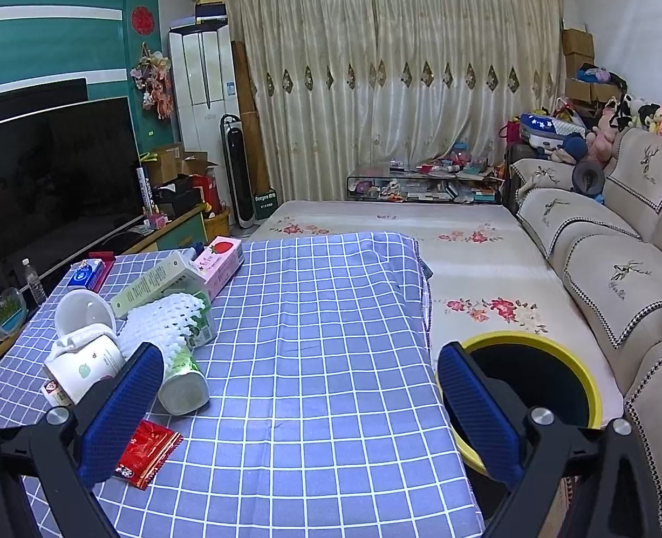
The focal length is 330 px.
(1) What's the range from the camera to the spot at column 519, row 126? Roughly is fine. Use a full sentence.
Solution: From where the picture was taken, the spot at column 519, row 126 is about 2.1 m away.
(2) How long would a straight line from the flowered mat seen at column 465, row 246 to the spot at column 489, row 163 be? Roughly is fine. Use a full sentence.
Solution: The distance of the flowered mat seen at column 465, row 246 from the spot at column 489, row 163 is about 1.3 m.
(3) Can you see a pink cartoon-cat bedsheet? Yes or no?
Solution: No
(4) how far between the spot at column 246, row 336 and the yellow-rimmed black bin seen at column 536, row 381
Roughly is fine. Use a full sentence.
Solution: The spot at column 246, row 336 and the yellow-rimmed black bin seen at column 536, row 381 sit about 0.4 m from each other.
